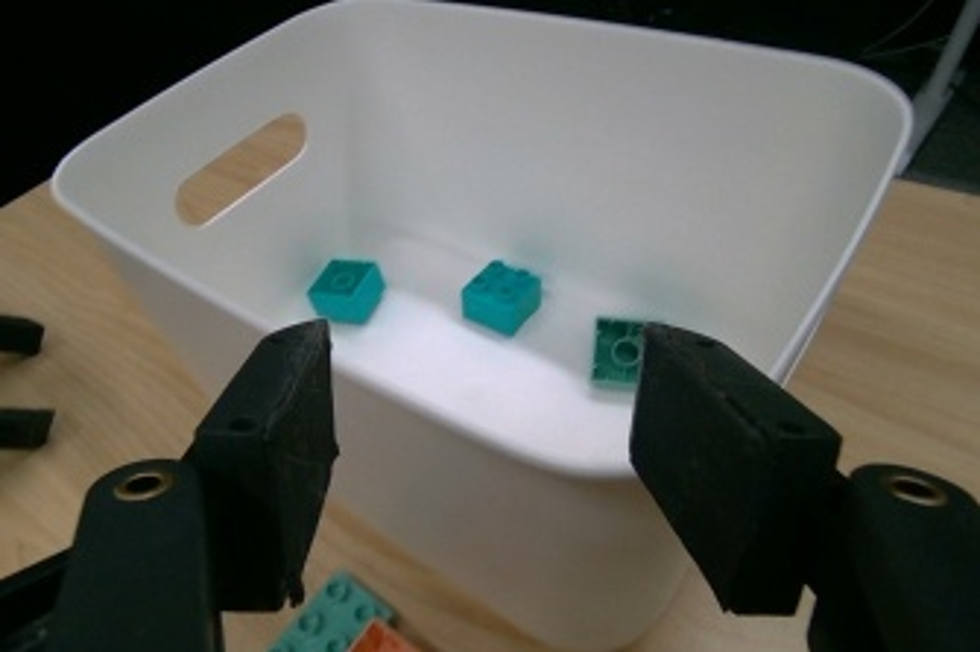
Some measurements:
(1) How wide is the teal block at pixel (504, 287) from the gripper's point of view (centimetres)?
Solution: My estimate is 3.7 centimetres.
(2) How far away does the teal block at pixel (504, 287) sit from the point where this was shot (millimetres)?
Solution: 331 millimetres.
